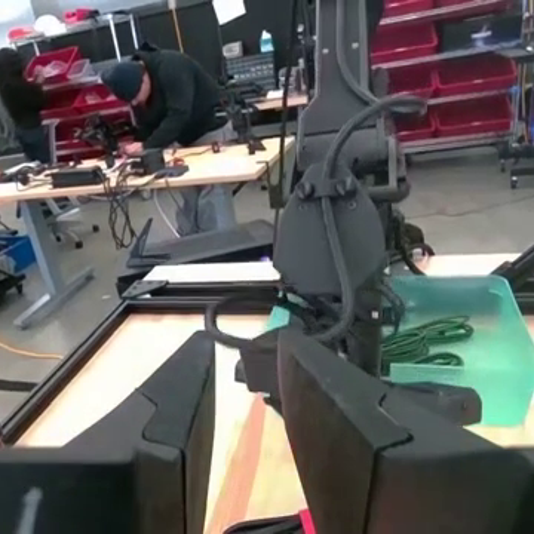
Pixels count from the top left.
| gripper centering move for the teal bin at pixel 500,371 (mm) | right 239, down 162 |
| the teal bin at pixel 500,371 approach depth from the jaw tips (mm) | 256 |
